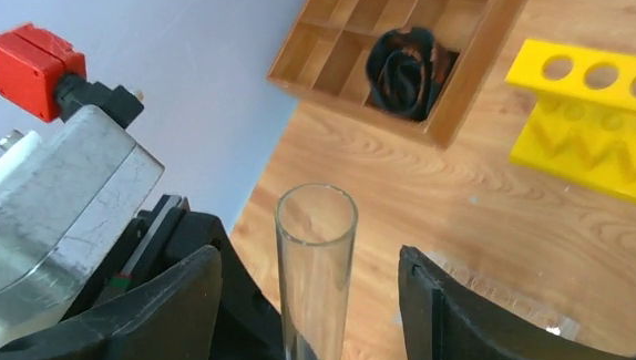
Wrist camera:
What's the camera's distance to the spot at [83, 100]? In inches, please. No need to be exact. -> about 4 in
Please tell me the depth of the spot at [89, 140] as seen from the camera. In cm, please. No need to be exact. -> about 11 cm
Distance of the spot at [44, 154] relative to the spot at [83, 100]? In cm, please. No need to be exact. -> about 2 cm
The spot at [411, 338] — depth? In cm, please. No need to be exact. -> about 12 cm
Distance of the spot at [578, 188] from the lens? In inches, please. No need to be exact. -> about 16 in
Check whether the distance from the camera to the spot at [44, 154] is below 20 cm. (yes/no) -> yes
